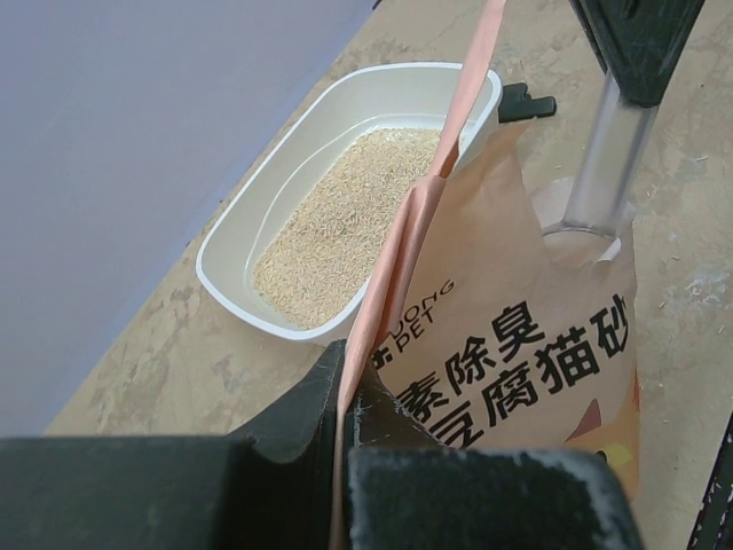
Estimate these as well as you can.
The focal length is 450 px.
Judge whether pixel 359,427 lies more than 4 centimeters away from the camera. Yes.
If I'm looking through this camera, how far away is pixel 417,108? Reply in plain English. Roughly 58.1 centimeters from the viewpoint.
how far apart pixel 596,225 and pixel 270,42
Reply in plain English. Straight line: 73.6 centimeters.
Does pixel 596,225 lie farther from the camera than pixel 104,68? No.
Estimate how far pixel 104,68 lies from pixel 359,427 in the physical scene. Reply in plain English. About 71.6 centimeters apart.
Hey, which is nearer the camera, pixel 58,282 or pixel 270,42? Reply in plain English. Pixel 58,282 is closest.
Next, the distance between pixel 58,282 and pixel 124,406. Reply in plain English. The distance is about 20.9 centimeters.
Say the depth of pixel 124,406. Reply in plain English. Depth: 57.6 centimeters.
